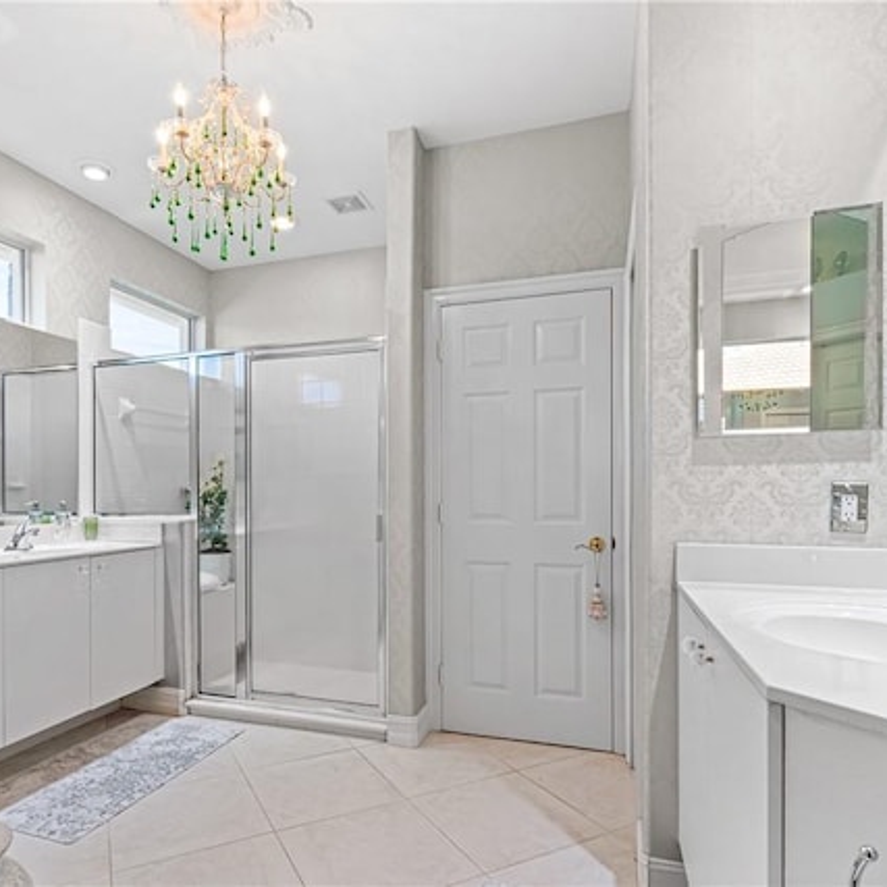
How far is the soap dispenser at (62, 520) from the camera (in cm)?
335.2
